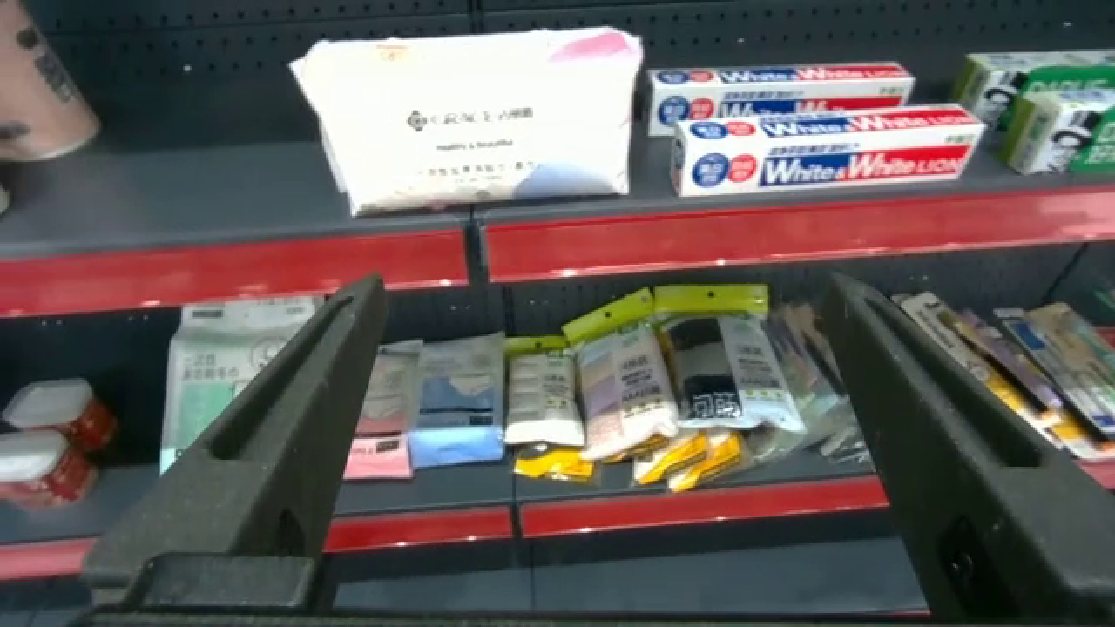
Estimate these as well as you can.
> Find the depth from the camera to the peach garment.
There isn't a peach garment in this view.
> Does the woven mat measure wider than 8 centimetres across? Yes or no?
I don't see any woven mat in this image.
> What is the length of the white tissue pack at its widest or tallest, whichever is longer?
About 20 centimetres
